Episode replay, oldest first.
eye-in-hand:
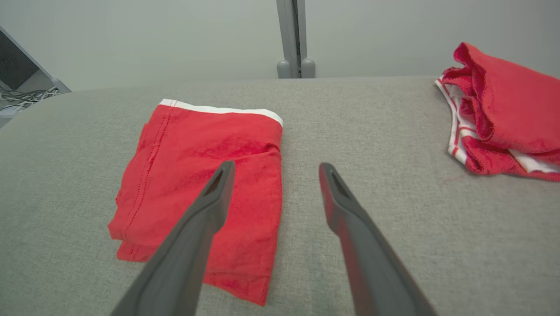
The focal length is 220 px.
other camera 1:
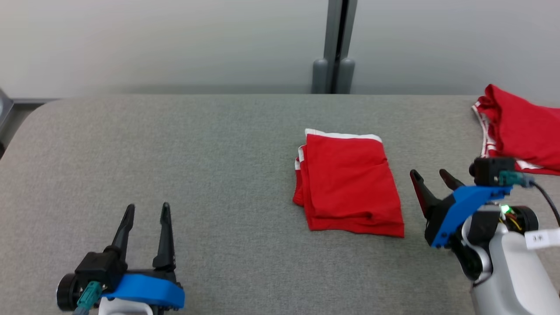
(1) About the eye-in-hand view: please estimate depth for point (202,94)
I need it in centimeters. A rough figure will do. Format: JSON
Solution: {"value_cm": 36}
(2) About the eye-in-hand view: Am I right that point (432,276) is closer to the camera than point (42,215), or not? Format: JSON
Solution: {"value": true}
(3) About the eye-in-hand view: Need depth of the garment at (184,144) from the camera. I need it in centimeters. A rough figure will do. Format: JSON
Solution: {"value_cm": 21}
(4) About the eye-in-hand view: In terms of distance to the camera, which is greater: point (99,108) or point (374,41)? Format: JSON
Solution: {"value": "point (374,41)"}
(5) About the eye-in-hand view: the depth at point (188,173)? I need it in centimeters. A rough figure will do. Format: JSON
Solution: {"value_cm": 20}
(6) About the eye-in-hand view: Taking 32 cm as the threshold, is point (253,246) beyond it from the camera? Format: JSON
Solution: {"value": false}
